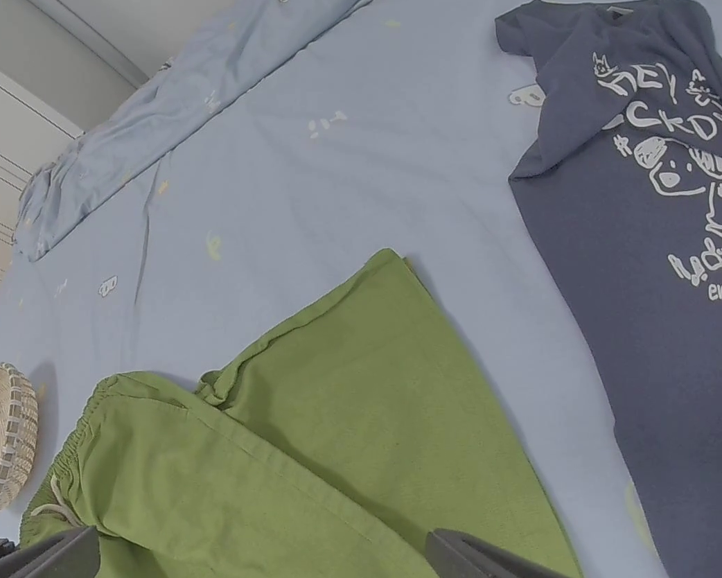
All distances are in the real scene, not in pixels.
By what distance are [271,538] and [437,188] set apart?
308 mm

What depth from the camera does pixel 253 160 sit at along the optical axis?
452mm

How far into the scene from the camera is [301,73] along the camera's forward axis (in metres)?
0.52

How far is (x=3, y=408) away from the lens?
0.43m

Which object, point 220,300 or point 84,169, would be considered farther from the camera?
point 84,169

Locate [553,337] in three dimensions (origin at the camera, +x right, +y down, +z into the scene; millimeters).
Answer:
(125, 27, 230)

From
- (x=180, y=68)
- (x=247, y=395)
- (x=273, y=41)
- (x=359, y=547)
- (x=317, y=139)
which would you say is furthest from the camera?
(x=180, y=68)

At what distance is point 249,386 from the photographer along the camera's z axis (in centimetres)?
26.3

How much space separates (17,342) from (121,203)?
1.399ft

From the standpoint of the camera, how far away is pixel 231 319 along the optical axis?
0.33 meters

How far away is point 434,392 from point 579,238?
15.3cm

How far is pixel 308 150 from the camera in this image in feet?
1.36

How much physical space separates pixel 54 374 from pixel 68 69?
50.27 inches

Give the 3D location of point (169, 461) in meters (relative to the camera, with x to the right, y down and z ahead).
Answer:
(-0.153, 0.140, 0.243)

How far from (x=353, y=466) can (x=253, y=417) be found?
0.09 m

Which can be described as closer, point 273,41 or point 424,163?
point 424,163

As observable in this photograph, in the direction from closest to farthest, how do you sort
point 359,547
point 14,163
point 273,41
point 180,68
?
point 359,547 < point 273,41 < point 180,68 < point 14,163

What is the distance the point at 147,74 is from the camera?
4.388ft

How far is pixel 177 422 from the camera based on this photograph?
26.4 cm

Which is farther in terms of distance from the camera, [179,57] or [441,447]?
[179,57]

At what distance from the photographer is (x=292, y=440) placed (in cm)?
24.1

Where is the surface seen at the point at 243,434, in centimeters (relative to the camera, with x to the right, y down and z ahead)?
(-8.4, 10.7, 24.1)

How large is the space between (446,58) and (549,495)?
437mm
